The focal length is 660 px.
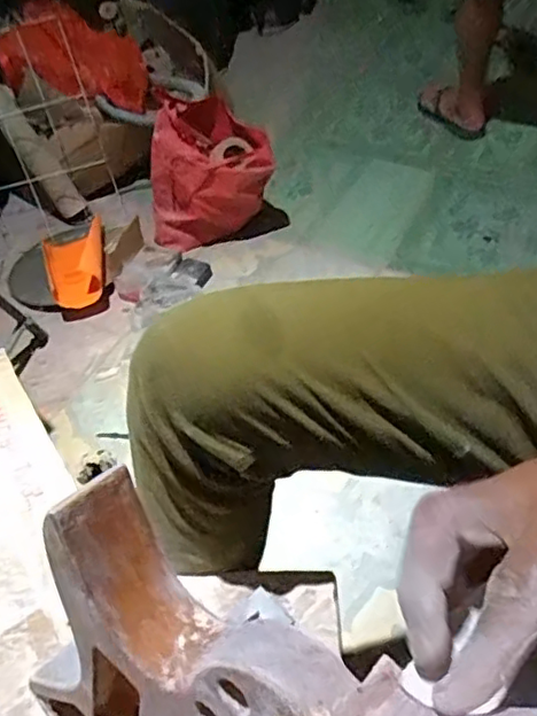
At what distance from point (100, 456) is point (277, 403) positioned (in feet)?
2.257

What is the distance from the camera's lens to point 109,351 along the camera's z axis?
1.326 m

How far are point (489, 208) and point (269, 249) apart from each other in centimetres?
51.1

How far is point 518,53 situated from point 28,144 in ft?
4.170

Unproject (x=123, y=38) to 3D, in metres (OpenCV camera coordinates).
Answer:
(-0.400, -0.880, 1.788)

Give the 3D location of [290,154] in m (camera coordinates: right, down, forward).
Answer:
(0.056, -0.522, 1.681)

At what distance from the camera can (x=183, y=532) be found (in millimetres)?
540

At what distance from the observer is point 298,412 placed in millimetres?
448

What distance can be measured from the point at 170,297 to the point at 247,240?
0.929ft

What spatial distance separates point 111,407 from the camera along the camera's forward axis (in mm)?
1222

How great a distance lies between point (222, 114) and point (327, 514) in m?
0.841

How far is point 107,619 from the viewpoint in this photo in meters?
0.301

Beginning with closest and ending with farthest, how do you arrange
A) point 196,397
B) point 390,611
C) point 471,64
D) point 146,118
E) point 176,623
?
1. point 176,623
2. point 196,397
3. point 390,611
4. point 146,118
5. point 471,64

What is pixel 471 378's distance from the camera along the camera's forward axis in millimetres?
463

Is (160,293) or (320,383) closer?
(320,383)

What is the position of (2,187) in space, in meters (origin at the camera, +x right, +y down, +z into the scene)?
(-0.628, -0.403, 1.534)

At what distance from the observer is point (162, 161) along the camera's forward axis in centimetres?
141.0

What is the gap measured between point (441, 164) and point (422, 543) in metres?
1.553

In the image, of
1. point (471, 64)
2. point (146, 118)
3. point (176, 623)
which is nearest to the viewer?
point (176, 623)

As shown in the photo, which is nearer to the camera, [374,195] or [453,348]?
[453,348]

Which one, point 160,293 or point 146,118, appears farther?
point 146,118

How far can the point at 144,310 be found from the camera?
1272mm

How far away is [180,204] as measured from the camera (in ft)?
4.565
